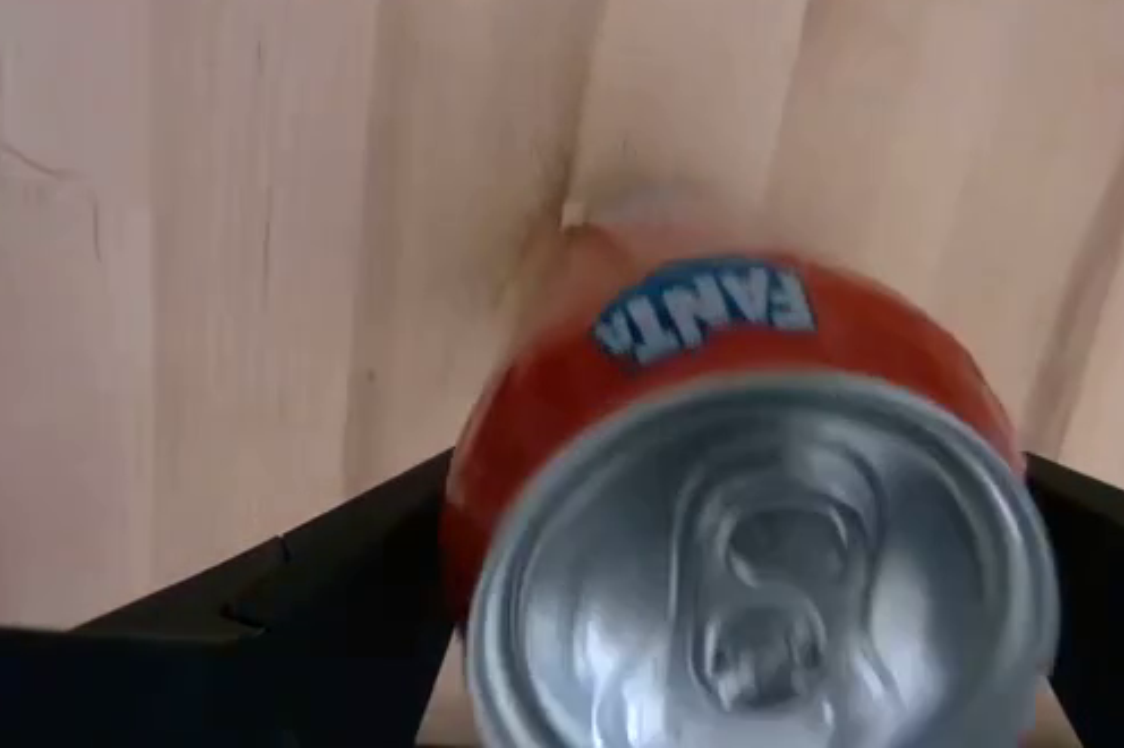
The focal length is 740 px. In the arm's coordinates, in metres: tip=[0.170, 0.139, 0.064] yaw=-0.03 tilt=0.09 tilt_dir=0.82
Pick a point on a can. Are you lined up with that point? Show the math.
Can: at (760, 576)
Where the gripper would land: (740, 468)
Offset right in the picture: about -0.004 m
Offset up in the picture: about 0.007 m, ignoring height (the point only appears below the landing spot because of the viewpoint)
Picture right, in the arm's axes = (cos(yaw), sin(yaw)) = (cos(-0.03), sin(-0.03)) = (1.000, -0.030)
Picture up, in the arm's axes = (-sin(yaw), cos(yaw)) = (0.030, 1.000)
Move = offset right * picture right + offset up * picture up = -0.004 * (1.000, -0.030) + 0.007 * (0.030, 1.000) = (-0.004, 0.007) m
New position = tip + move = (0.170, 0.139) + (-0.004, 0.007) = (0.166, 0.146) m
Distance to move = sqrt((-0.004)^2 + 0.007^2) = 0.008 m
Lined up (within 0.02 m)? 0.008 < 0.02, so yes
